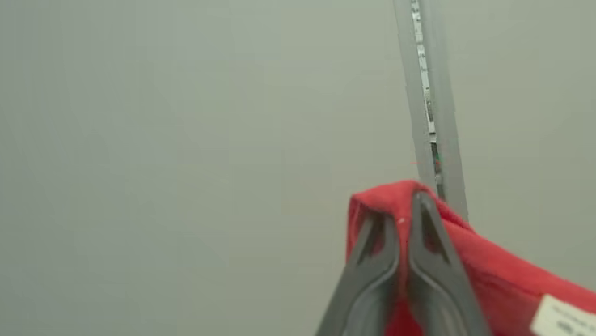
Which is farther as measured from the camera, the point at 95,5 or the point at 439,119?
the point at 95,5

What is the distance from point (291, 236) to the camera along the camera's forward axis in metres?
0.630

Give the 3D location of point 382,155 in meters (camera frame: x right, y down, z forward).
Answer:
(0.136, -0.022, 0.631)

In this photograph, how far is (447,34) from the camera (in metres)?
0.514

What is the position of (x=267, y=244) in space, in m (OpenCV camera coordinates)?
(-0.046, 0.119, 0.627)

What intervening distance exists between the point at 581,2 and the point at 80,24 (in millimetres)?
700

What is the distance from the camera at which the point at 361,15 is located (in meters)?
0.595

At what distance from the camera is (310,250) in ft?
2.071

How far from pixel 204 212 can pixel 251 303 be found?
0.513ft

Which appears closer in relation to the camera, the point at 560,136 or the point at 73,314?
the point at 560,136

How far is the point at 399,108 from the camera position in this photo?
1.930 ft

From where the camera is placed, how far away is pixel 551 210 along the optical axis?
0.505 metres

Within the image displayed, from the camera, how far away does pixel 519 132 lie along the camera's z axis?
1.653ft

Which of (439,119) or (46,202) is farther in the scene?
(46,202)

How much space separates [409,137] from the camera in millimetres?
586

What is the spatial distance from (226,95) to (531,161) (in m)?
0.457

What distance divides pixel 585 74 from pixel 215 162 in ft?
1.820

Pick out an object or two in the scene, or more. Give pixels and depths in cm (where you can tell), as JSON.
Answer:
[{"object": "pale wall panel", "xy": [109, 147], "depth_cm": 61.3}, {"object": "garment", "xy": [496, 284]}]
